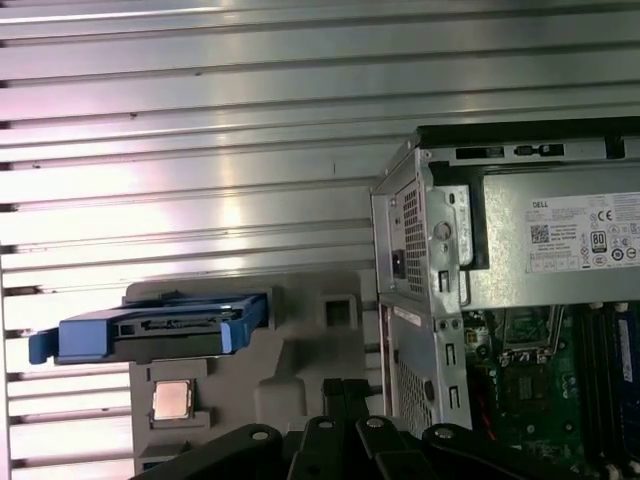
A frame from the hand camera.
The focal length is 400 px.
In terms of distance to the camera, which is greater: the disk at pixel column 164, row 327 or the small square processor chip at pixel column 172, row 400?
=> The small square processor chip
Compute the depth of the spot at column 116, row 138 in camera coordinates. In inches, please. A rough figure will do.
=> 15 in
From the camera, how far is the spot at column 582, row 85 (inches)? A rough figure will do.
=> 16 in
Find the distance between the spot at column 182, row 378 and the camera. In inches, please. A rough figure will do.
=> 14 in
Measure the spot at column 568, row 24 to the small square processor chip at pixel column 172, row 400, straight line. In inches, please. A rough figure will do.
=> 21 in
